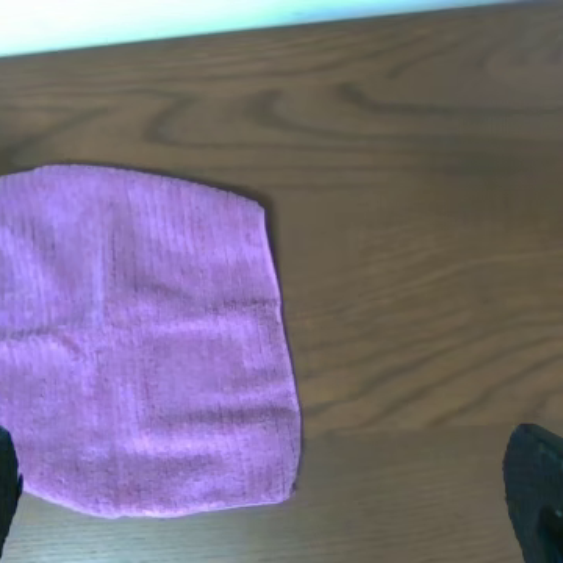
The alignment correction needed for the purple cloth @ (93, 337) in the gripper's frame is 0.126 meters left and 0.133 meters down.
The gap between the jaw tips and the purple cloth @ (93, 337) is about 0.323 meters.
